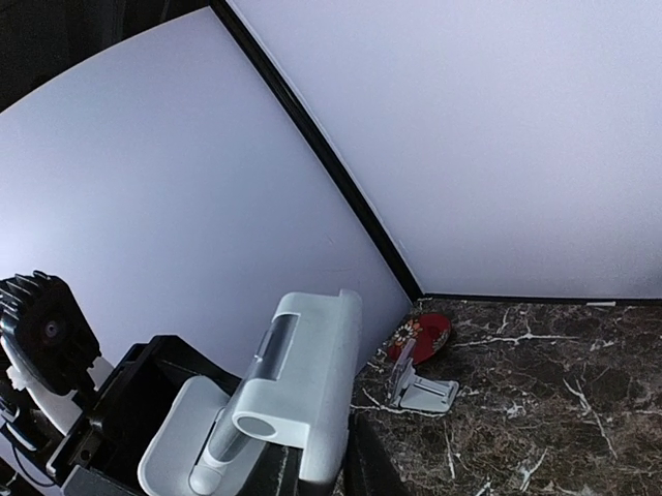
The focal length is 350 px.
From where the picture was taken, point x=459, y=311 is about 76.0cm away.
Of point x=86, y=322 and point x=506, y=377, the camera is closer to point x=86, y=322.
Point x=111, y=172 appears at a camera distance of 59.4cm.
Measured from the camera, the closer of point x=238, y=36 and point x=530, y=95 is point x=530, y=95.
